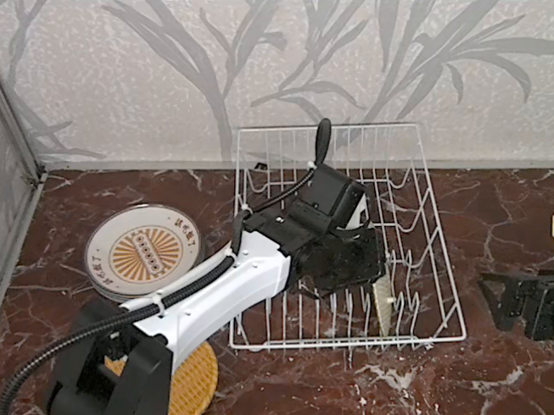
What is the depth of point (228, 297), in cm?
58.1
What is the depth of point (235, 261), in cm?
60.6
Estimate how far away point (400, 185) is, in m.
1.196
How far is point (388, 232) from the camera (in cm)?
109.7
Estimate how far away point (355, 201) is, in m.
0.741
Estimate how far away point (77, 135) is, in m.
1.220
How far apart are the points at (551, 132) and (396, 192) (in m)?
0.335
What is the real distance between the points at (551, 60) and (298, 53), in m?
0.449
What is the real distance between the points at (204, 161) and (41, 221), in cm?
32.9
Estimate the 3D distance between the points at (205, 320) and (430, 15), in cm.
70.9
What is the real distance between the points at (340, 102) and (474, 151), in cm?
30.0
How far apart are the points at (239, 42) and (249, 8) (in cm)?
6.8
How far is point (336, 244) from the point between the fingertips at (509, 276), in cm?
21.9
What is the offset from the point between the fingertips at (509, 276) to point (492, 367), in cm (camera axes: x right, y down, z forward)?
3.6, 15.8, 18.8
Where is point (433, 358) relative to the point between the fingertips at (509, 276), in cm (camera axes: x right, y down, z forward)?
-5.2, 14.6, 19.9
